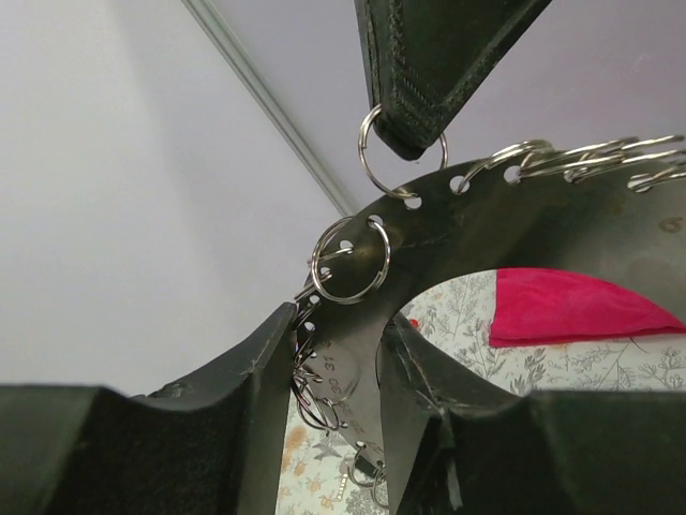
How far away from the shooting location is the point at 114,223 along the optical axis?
24.40 inches

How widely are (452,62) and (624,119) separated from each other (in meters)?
0.665

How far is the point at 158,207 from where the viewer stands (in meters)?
0.670

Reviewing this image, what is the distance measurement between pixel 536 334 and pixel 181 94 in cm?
68.0

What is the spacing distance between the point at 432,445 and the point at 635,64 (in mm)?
687

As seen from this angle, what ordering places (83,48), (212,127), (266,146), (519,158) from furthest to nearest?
(266,146) → (212,127) → (83,48) → (519,158)

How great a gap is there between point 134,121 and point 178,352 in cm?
37.5

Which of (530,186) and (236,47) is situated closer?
(530,186)

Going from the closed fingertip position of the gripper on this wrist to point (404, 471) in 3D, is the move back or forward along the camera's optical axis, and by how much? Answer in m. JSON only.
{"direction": "back", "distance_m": 0.058}

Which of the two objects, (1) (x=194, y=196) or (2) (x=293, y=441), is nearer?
(2) (x=293, y=441)

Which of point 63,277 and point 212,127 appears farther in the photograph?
point 212,127

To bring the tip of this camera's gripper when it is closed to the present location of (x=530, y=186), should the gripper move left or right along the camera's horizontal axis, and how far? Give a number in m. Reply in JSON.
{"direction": "right", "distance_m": 0.049}

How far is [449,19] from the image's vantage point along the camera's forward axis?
9.1 cm

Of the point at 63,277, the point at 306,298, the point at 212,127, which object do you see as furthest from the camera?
the point at 212,127

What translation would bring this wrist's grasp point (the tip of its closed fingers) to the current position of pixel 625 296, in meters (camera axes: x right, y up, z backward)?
(0.312, -0.018, -0.305)

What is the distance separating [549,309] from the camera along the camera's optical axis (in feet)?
1.629

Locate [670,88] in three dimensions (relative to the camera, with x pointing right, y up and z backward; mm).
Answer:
(440, 236, -557)

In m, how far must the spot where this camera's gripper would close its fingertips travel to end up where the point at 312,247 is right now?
0.757

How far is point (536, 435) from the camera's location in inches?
1.46

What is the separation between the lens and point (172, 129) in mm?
704

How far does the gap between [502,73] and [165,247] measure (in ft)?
1.952

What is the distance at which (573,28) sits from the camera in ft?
1.829

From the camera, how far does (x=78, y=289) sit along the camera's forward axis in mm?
575

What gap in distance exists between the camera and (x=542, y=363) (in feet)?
1.562

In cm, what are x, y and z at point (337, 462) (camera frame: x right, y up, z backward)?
(-1.1, -26.2, -54.4)

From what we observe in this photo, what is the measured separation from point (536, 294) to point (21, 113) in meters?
0.717

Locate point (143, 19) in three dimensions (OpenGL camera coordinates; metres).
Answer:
(-0.340, 0.408, -0.691)
